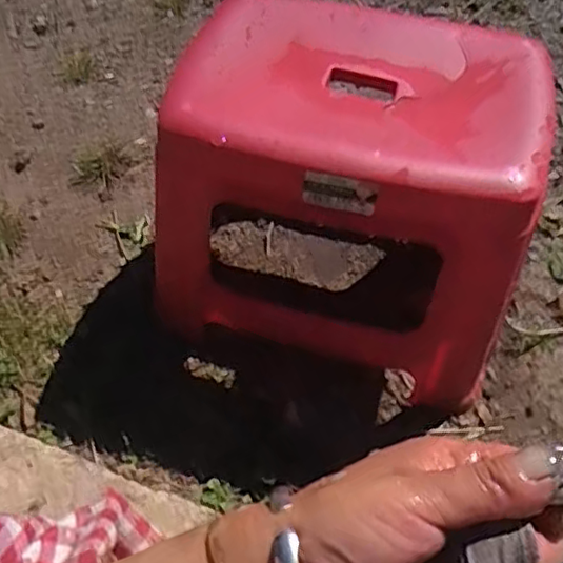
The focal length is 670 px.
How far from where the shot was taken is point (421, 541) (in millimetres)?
216

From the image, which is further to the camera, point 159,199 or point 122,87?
point 122,87

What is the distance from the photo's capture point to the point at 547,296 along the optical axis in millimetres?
757

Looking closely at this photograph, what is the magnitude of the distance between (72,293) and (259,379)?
239 millimetres

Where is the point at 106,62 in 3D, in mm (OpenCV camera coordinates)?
(-271, -340, 1026)

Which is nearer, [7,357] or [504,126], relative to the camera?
[504,126]

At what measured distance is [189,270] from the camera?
635mm

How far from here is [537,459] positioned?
217mm

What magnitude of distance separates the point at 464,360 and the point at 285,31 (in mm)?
335

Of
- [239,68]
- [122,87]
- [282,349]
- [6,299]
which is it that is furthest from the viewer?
[122,87]

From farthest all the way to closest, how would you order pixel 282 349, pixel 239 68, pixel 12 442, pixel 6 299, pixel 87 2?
pixel 87 2, pixel 6 299, pixel 282 349, pixel 12 442, pixel 239 68

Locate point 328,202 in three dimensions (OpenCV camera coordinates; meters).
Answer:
(0.035, -0.059, 0.503)

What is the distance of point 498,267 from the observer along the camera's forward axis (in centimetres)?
53.1

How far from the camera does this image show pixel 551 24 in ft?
3.586

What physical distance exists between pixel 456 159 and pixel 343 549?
34.4cm

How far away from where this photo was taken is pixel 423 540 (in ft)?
0.710

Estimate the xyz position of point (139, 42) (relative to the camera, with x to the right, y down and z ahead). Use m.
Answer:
(-0.225, -0.378, 1.048)

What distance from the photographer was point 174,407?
0.672 m

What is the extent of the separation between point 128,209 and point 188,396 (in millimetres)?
281

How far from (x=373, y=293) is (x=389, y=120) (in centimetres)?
27.2

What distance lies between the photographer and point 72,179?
86.3cm

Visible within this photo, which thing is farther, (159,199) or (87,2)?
(87,2)

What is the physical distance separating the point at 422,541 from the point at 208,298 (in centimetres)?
45.3
